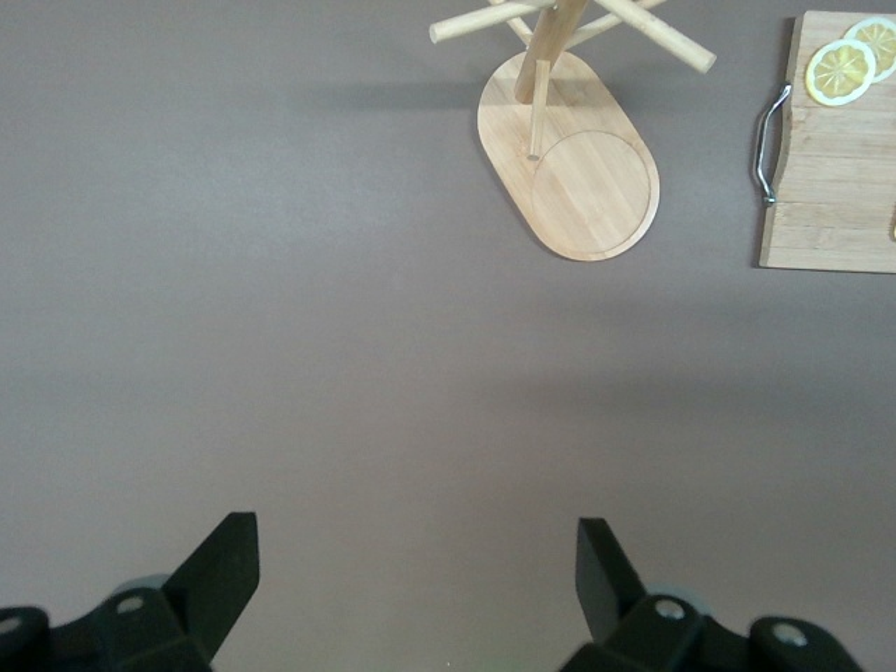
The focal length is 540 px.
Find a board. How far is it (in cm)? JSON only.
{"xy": [585, 196], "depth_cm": 54.7}
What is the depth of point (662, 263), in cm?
56.5
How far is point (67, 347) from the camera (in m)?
0.59
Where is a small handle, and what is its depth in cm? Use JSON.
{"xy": [770, 196], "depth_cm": 54.0}
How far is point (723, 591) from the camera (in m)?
0.63
